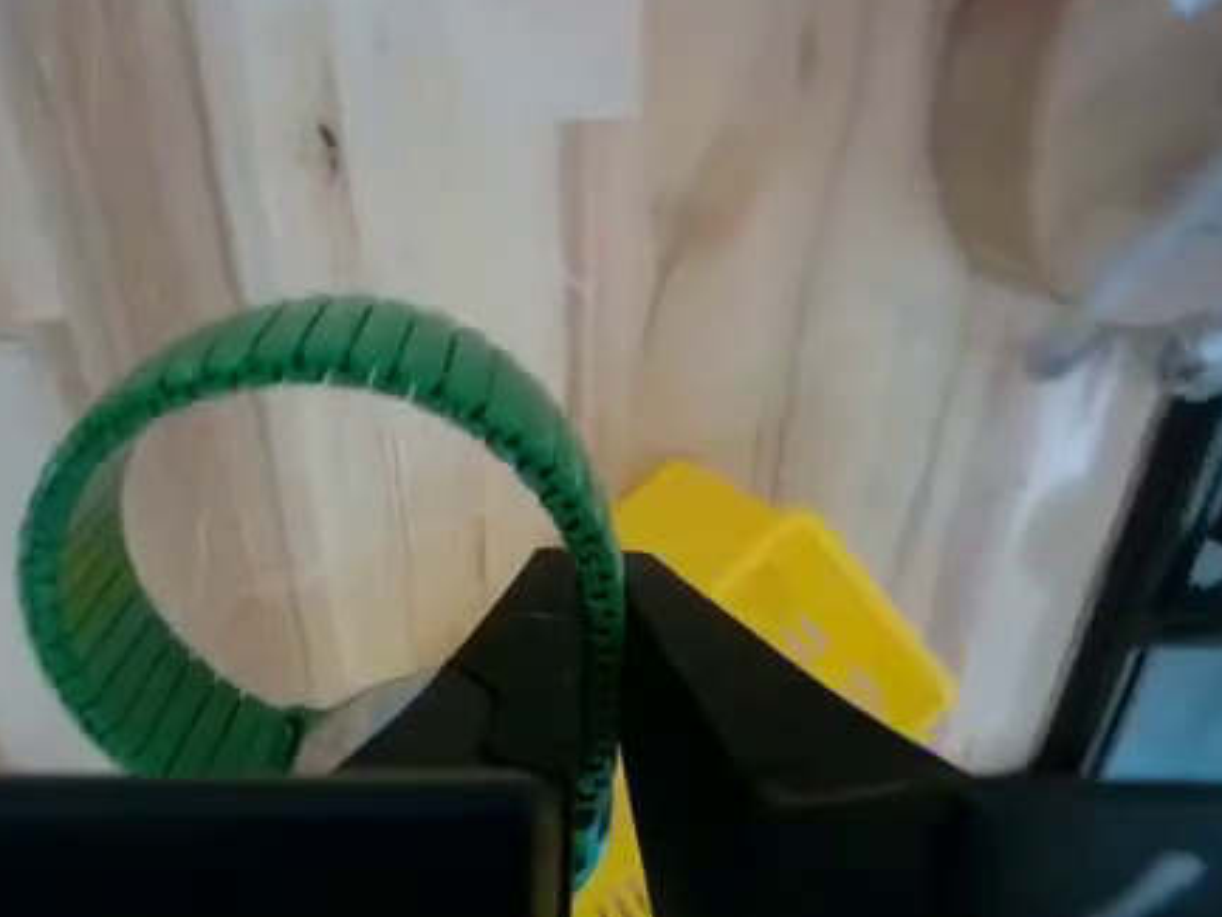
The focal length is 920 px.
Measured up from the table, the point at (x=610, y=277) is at 0.0 cm.
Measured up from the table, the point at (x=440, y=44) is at 0.0 cm.
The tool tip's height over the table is 12.1 cm.
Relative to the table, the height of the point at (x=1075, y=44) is 3.3 cm.
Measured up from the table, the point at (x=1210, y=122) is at 3.4 cm.
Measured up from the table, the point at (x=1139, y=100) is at 3.3 cm.
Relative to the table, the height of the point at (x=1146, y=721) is 2.1 cm.
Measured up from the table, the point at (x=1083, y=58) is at 3.3 cm.
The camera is 19.8 cm above the table.
